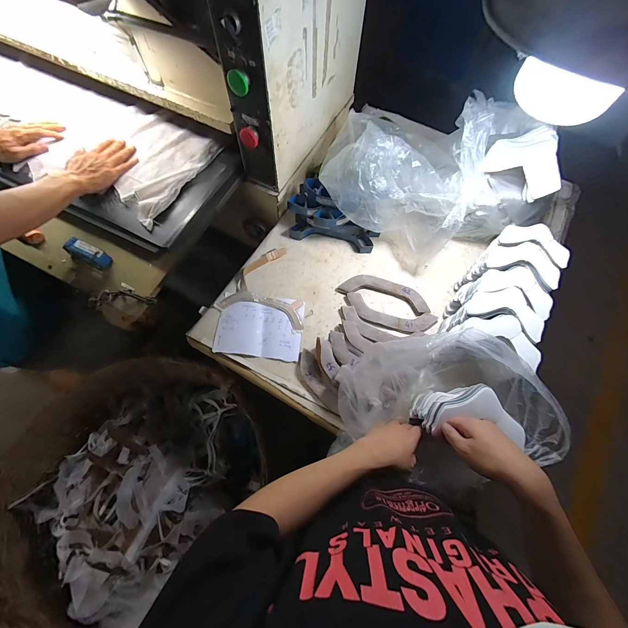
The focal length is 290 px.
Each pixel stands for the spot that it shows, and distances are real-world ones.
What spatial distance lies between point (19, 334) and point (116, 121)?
0.581m

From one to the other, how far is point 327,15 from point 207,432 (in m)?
1.131

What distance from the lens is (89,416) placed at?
1.064m

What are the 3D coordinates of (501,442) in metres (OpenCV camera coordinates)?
(0.260, 0.179, 0.404)

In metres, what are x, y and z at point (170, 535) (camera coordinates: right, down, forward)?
(-0.376, 0.577, 0.761)

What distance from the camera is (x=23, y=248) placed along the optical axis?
2.108 ft

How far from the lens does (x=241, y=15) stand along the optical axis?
44.5cm

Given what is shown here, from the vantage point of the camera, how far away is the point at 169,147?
729 mm

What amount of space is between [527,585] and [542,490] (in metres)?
0.125

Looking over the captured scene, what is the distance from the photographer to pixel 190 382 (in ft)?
3.711

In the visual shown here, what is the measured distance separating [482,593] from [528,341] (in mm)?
464

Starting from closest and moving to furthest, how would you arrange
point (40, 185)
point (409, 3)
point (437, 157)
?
point (40, 185), point (437, 157), point (409, 3)

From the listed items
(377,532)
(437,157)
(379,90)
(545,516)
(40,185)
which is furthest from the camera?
(379,90)

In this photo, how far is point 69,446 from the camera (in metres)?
1.024

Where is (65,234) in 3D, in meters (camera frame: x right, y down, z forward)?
(-0.574, -0.184, 0.672)

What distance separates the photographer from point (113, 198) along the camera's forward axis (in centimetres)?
67.7

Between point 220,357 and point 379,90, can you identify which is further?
point 379,90

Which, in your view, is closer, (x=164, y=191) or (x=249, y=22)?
(x=249, y=22)

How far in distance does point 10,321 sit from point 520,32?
1.010m

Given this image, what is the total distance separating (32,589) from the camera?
0.824 m

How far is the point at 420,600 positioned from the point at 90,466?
90.8 centimetres

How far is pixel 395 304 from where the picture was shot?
2.453 feet
